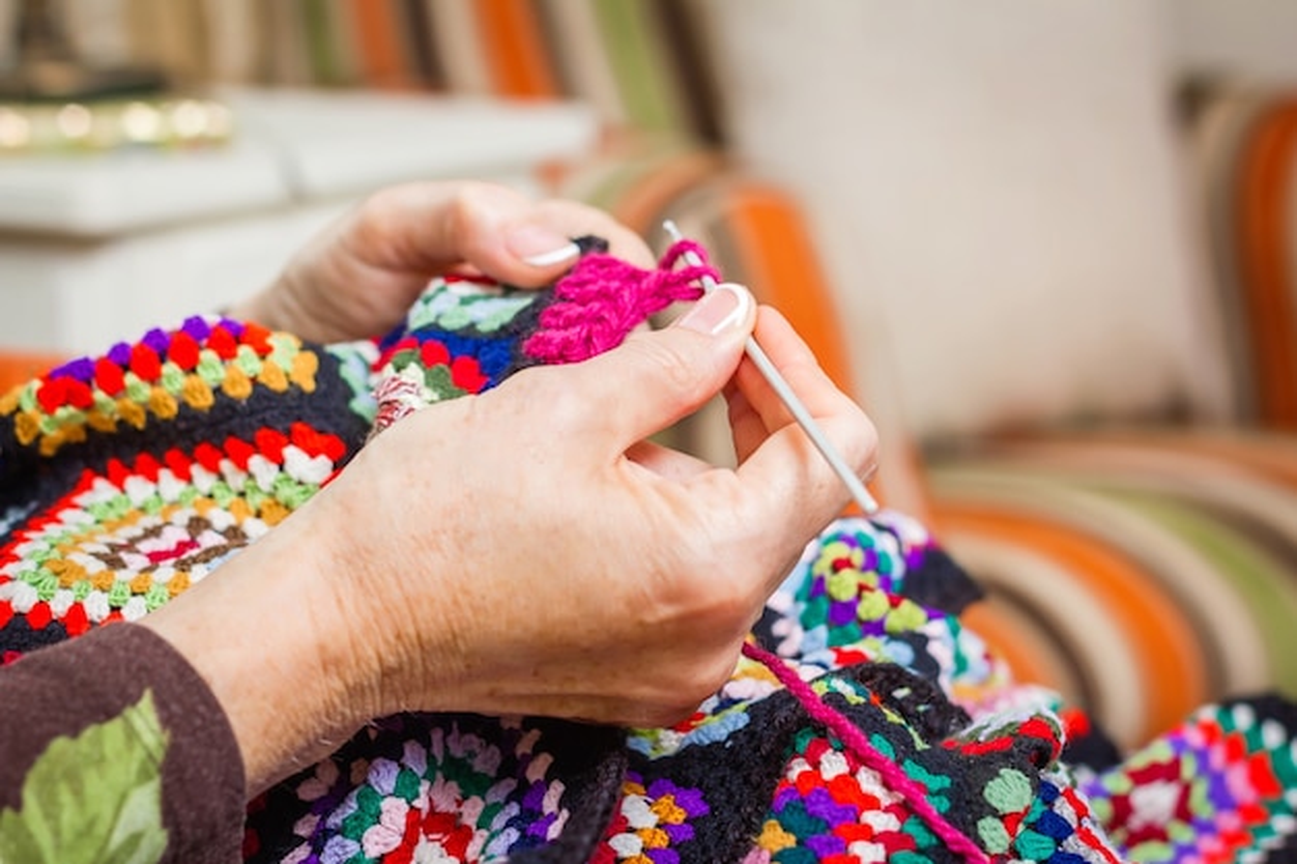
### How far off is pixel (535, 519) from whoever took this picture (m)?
I'd estimate 0.532 metres.

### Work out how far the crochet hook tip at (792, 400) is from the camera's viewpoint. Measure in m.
Roughly 0.559 metres.

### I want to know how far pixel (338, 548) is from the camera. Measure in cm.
I'd say 53.9 centimetres.

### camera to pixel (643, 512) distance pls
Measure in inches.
Approximately 20.9 inches.

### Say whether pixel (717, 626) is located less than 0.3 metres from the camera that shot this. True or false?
False.

